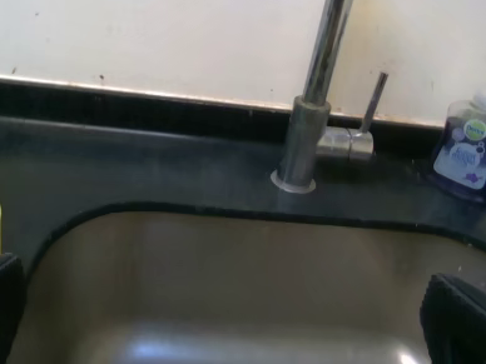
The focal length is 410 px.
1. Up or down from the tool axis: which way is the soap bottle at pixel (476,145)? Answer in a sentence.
Shift down.
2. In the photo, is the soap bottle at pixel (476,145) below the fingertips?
No.
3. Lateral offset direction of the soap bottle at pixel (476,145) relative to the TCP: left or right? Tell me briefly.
From what I can see, right.
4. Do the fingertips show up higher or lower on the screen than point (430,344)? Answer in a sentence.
In the picture, the fingertips appear higher than point (430,344).
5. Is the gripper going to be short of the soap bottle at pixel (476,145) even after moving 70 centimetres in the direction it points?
No
